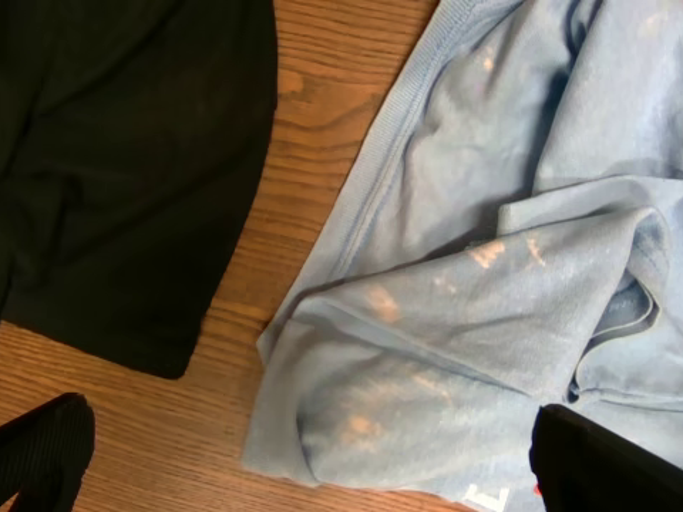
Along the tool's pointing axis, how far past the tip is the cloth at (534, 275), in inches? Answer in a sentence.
In the gripper's forward direction, the gap from the tips to the cloth at (534, 275) measures 4.0 inches.
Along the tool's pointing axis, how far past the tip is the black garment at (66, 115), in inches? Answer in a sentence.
In the gripper's forward direction, the gap from the tips to the black garment at (66, 115) measures 6.6 inches.
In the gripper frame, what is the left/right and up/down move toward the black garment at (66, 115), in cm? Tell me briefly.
The gripper should go 12.6 centimetres left and 3.5 centimetres up.
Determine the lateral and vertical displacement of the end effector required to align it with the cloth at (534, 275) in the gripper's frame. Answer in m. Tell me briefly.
Go 0.093 metres right and 0.020 metres down.
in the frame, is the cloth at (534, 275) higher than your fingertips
Yes.
